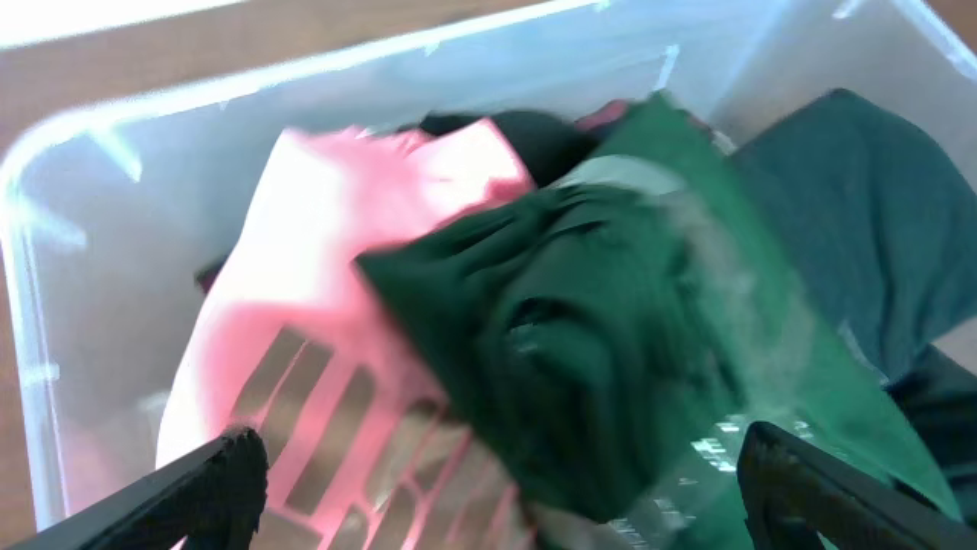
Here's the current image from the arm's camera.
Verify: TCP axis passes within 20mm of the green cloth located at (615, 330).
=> No
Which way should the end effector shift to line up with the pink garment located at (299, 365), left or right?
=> left
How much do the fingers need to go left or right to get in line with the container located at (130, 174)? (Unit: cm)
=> 13.1 left
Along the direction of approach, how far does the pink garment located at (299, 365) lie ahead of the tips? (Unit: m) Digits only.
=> 0.050
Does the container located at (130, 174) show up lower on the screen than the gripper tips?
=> No
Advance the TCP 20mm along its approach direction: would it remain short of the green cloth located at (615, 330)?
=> Yes
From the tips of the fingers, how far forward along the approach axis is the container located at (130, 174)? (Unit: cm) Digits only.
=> 10.6
